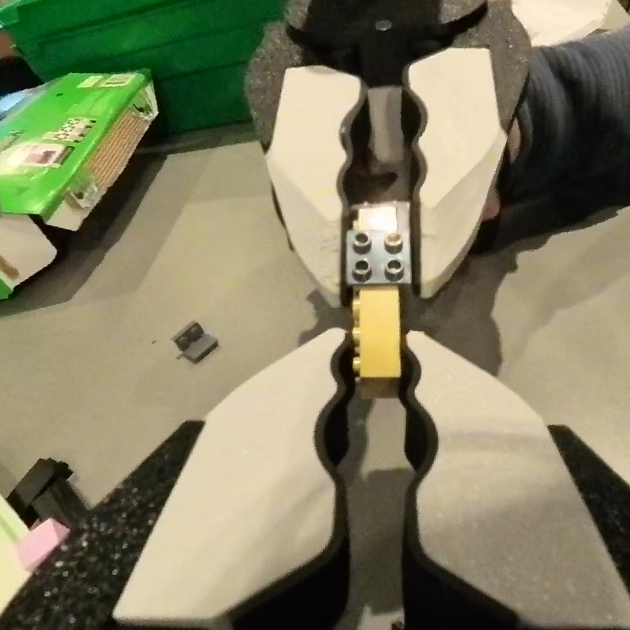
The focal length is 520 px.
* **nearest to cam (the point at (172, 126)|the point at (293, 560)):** The point at (293, 560)
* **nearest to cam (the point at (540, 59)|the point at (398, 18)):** The point at (398, 18)
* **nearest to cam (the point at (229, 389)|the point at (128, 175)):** The point at (229, 389)
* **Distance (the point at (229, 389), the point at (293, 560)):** 19.4 cm
